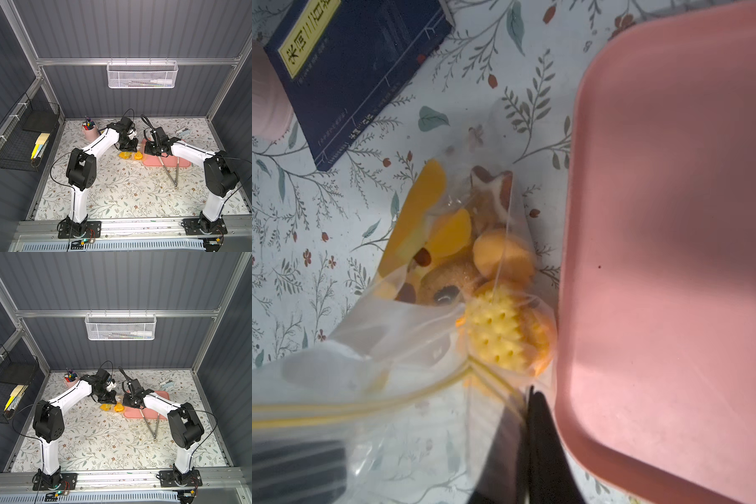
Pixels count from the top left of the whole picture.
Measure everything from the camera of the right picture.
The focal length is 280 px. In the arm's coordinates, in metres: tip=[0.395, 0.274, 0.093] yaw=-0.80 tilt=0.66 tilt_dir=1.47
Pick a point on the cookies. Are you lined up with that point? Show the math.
Cookies: at (497, 337)
Going straight down, the gripper lands at: (590, 346)
Offset right in the picture ≈ -0.041 m
Offset up in the picture ≈ 0.008 m
Picture right, in the arm's axes = (cos(yaw), sin(yaw)) = (cos(-0.80), sin(-0.80)) = (0.697, -0.717)
Picture up, in the arm's axes = (-sin(yaw), cos(yaw)) = (0.717, 0.697)
Move = offset right × picture right + offset up × picture up = -0.041 × (0.697, -0.717) + 0.008 × (0.717, 0.697) = (-0.023, 0.035) m
Target = tip + move = (0.395, 0.274) + (-0.023, 0.035) = (0.372, 0.309) m
Length of the move = √((-0.023)² + 0.035²) = 0.042 m
Lined up (within 0.02 m)? 0.042 ≥ 0.02, so no
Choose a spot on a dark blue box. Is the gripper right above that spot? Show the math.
Dark blue box: at (357, 75)
Going straight down, the gripper lands at: (590, 346)
Offset right in the picture ≈ -0.187 m
Offset up in the picture ≈ 0.185 m
Picture right, in the arm's axes = (cos(yaw), sin(yaw)) = (cos(-0.80), sin(-0.80)) = (0.697, -0.717)
Picture up, in the arm's axes = (-sin(yaw), cos(yaw)) = (0.717, 0.697)
Move = offset right × picture right + offset up × picture up = -0.187 × (0.697, -0.717) + 0.185 × (0.717, 0.697) = (0.002, 0.263) m
Target = tip + move = (0.395, 0.274) + (0.002, 0.263) = (0.397, 0.537) m
Length of the move = √(0.002² + 0.263²) = 0.263 m
Lined up (within 0.02 m)? 0.263 ≥ 0.02, so no
